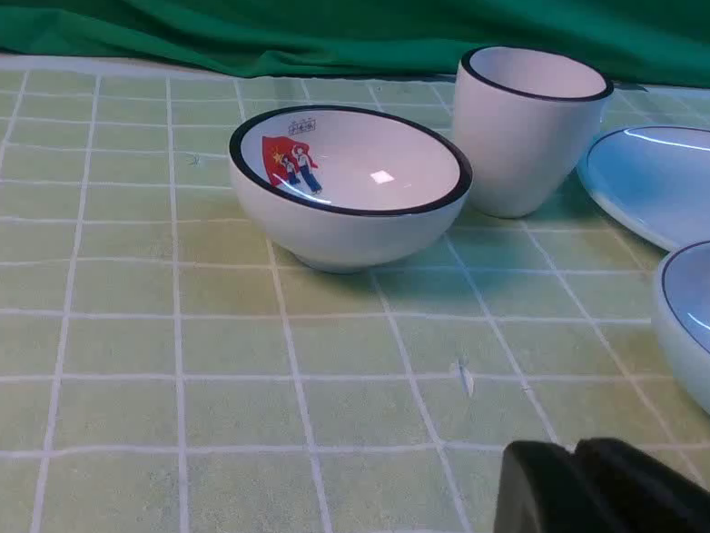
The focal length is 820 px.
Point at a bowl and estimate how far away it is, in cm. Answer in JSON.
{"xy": [350, 180], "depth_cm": 42.7}
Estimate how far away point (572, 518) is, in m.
0.10
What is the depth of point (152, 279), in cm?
37.3
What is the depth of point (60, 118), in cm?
50.5
